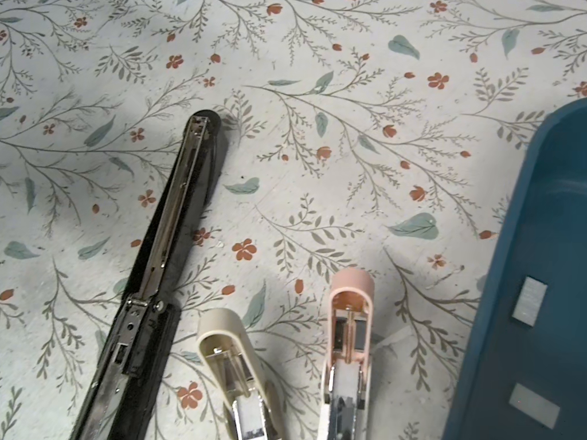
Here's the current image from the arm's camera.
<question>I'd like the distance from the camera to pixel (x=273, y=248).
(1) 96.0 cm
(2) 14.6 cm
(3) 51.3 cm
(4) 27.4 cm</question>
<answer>(4)</answer>
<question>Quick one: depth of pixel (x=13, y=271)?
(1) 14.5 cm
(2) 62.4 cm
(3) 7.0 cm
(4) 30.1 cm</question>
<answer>(4)</answer>
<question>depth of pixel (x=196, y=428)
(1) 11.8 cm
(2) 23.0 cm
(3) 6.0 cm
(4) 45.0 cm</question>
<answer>(2)</answer>
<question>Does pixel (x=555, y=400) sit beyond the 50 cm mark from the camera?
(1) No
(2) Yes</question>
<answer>(1)</answer>
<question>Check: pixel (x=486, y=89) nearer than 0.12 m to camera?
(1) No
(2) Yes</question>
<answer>(1)</answer>
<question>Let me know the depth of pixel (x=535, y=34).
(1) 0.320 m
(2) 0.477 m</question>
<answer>(1)</answer>
